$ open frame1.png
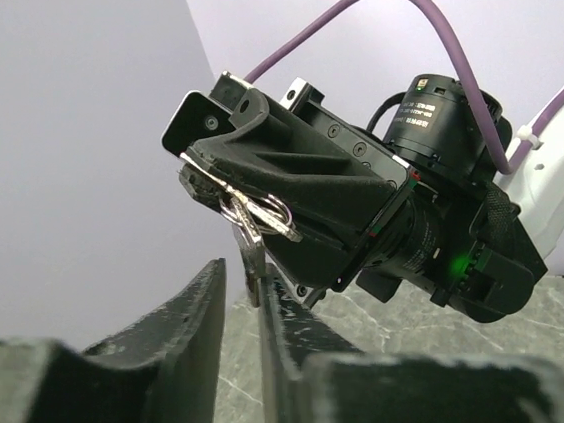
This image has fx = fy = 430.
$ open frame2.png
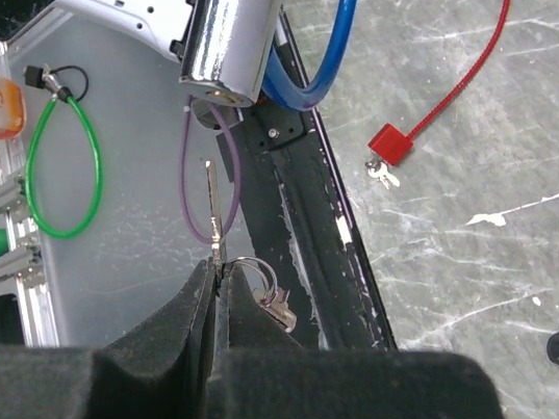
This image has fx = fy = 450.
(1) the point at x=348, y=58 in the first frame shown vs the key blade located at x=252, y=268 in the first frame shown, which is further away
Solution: point at x=348, y=58 in the first frame shown
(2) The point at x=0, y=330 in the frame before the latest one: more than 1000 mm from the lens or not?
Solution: Nope.
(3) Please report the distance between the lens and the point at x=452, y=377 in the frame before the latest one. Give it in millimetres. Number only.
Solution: 33
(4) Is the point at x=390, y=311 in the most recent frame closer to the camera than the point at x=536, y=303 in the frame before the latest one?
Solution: Yep.
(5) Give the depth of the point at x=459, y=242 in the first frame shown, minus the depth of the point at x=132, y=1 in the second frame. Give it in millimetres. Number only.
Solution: -142
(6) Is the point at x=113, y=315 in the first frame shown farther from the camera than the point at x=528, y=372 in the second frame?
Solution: Yep.
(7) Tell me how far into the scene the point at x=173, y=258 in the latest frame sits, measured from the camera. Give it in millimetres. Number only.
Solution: 597
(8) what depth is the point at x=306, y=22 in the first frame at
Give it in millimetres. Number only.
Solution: 813
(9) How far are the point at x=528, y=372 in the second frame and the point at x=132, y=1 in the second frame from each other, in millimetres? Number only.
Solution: 499
